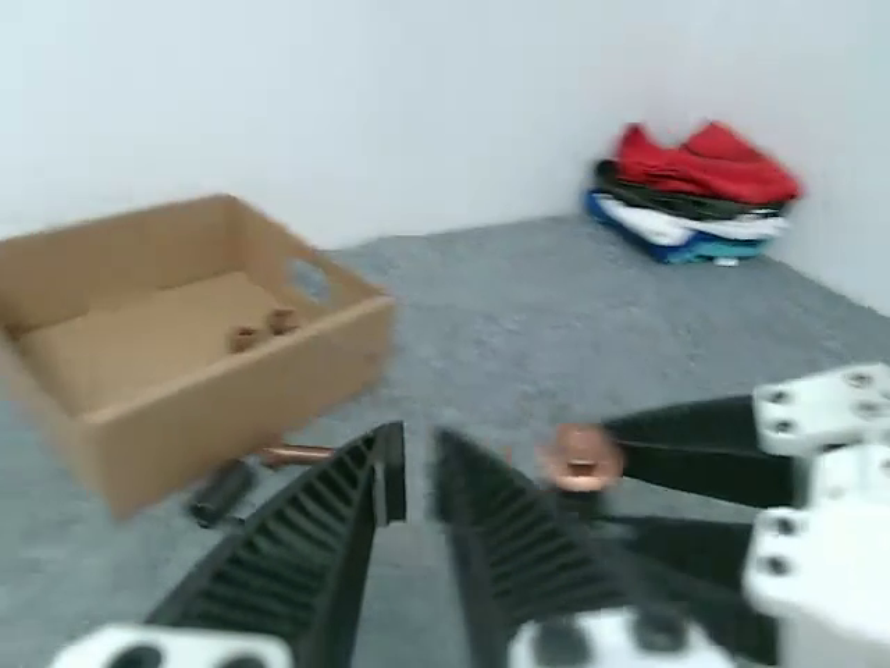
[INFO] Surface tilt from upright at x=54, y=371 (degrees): 90°
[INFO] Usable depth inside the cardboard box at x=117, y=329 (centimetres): 6.4 cm
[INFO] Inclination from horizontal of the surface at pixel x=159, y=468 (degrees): 90°
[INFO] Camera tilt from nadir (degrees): 56°
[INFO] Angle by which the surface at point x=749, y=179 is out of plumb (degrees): 68°
